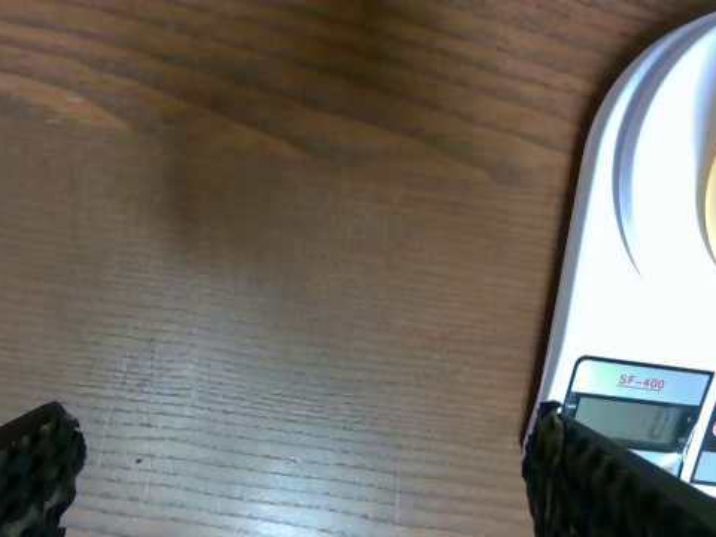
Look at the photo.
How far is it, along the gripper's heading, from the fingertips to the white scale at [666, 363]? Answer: 103 millimeters or so.
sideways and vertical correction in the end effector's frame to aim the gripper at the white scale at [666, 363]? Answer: Move the gripper 159 millimeters to the right and 59 millimeters down.
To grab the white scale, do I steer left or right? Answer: Confirmed: right.
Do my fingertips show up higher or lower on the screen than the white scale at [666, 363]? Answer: The fingertips are lower in the picture.
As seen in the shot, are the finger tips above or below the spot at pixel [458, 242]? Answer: The finger tips appear below the spot at pixel [458, 242] in the shot.
